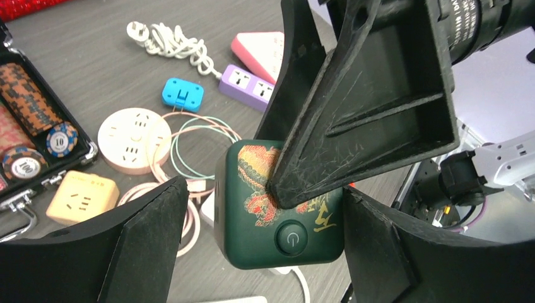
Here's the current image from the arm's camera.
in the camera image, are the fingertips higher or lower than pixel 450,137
Lower
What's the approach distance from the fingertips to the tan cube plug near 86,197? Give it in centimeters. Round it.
9 centimeters
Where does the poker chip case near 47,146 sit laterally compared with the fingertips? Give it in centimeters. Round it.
Left: 30 centimeters
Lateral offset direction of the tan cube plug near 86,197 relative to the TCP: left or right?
Left
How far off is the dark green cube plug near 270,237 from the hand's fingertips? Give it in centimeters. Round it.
4 centimeters
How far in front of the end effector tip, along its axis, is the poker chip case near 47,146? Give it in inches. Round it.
6 inches
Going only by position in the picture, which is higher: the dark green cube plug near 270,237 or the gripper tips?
The gripper tips
